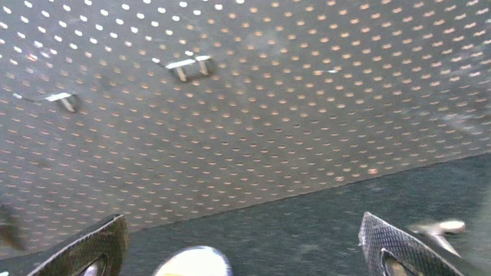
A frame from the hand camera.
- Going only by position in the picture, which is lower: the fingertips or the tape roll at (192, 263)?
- the tape roll at (192, 263)
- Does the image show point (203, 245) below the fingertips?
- yes
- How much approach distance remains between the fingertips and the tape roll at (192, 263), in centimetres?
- 11.6 centimetres
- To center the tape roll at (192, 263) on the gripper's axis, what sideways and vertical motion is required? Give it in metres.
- 0.064 metres left and 0.193 metres down
